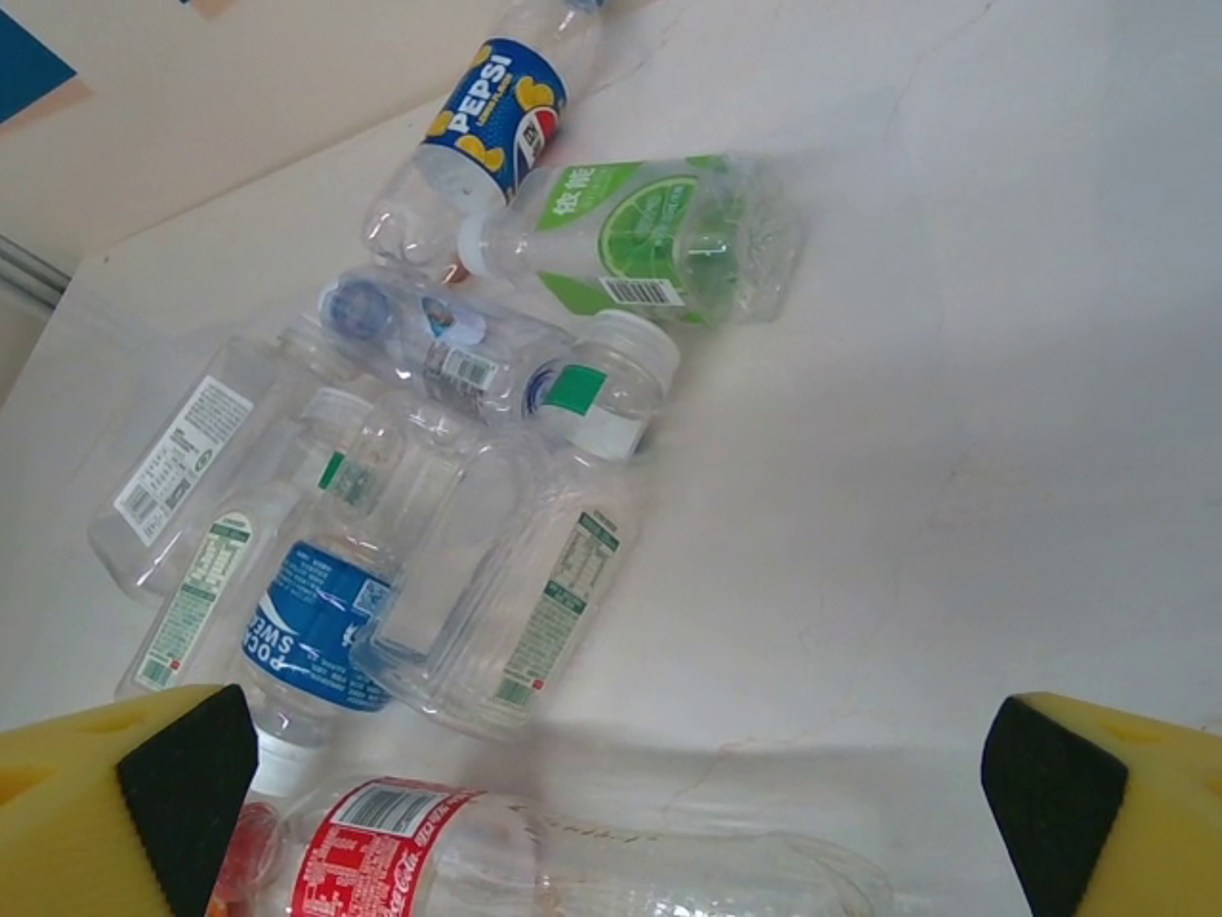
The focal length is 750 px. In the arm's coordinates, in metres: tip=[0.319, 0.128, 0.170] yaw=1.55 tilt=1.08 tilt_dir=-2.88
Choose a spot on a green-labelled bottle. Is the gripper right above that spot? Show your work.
Green-labelled bottle: pixel (650, 232)
Going straight down, the gripper lands at: (862, 830)
Offset right in the image ≈ -0.036 m
Offset up in the image ≈ 0.204 m
Image right, in the arm's axes = (cos(yaw), sin(yaw)) = (cos(1.55), sin(1.55)) = (0.021, 1.000)
Image up, in the arm's axes = (-sin(yaw), cos(yaw)) = (-1.000, 0.021)
Move = offset right * image right + offset up * image up = -0.036 * (0.021, 1.000) + 0.204 * (-1.000, 0.021) = (-0.205, -0.032) m
Target = tip + move = (0.319, 0.128) + (-0.205, -0.032) = (0.114, 0.096) m
Length of the move = sqrt((-0.205)^2 + (-0.032)^2) = 0.207 m
Lined up (within 0.02 m)? 0.207 >= 0.02, so no
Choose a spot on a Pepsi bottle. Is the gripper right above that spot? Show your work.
Pepsi bottle: pixel (485, 117)
Going straight down, the gripper lands at: (862, 830)
Offset right in the image ≈ -0.128 m
Offset up in the image ≈ 0.337 m
Image right, in the arm's axes = (cos(yaw), sin(yaw)) = (cos(1.55), sin(1.55)) = (0.021, 1.000)
Image up, in the arm's axes = (-sin(yaw), cos(yaw)) = (-1.000, 0.021)
Move = offset right * image right + offset up * image up = -0.128 * (0.021, 1.000) + 0.337 * (-1.000, 0.021) = (-0.340, -0.121) m
Target = tip + move = (0.319, 0.128) + (-0.340, -0.121) = (-0.021, 0.007) m
Length of the move = sqrt((-0.340)^2 + (-0.121)^2) = 0.361 m
Lined up (within 0.02 m)? 0.361 >= 0.02, so no
